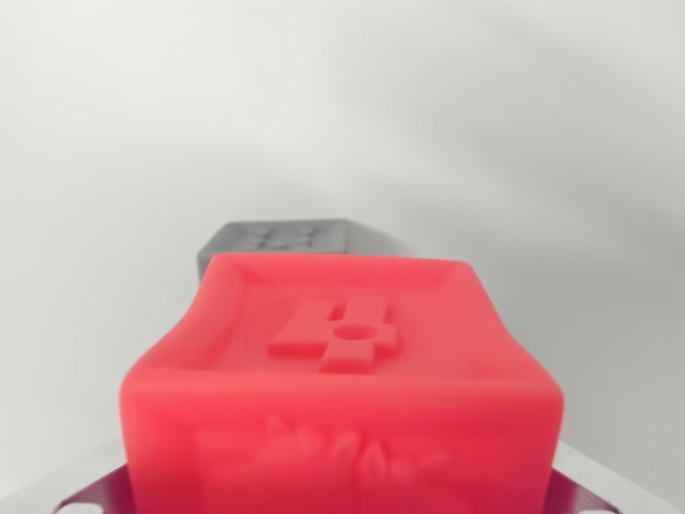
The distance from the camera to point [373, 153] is 9.5 in.
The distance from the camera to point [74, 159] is 9.5 in.
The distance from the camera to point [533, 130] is 9.4 in.
